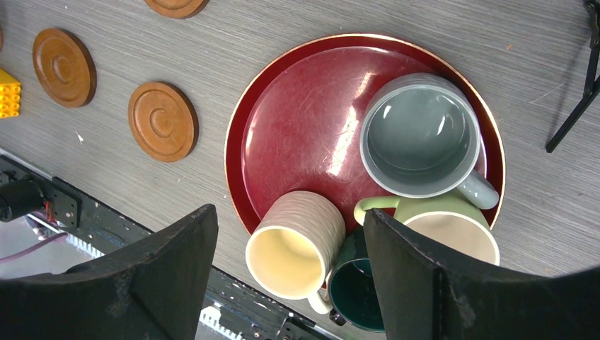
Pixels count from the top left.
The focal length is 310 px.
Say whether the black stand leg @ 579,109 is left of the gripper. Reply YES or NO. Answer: NO.
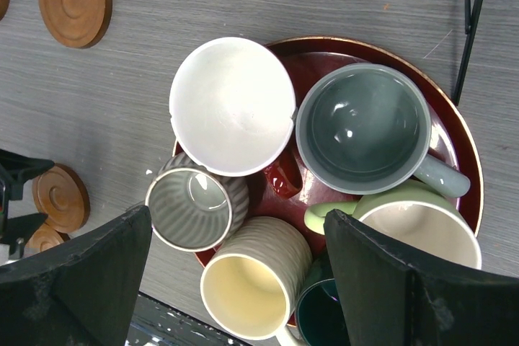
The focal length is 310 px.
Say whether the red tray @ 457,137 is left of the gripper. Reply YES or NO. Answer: NO.
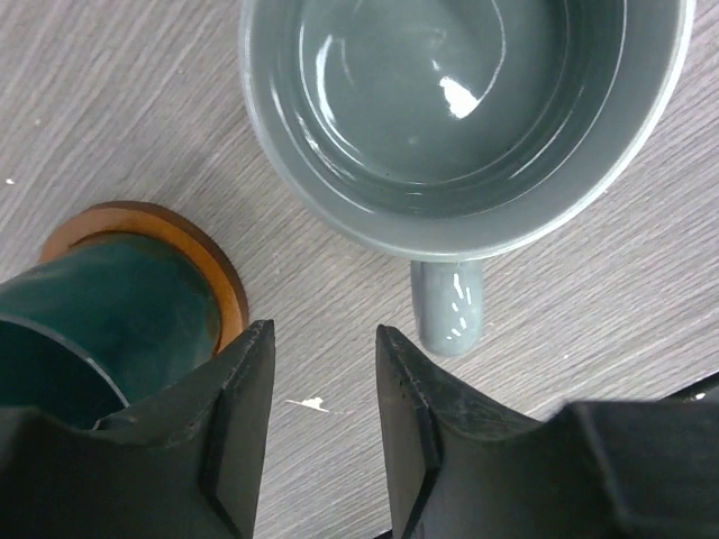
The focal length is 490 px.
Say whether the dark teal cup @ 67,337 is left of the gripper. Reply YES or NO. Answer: YES.
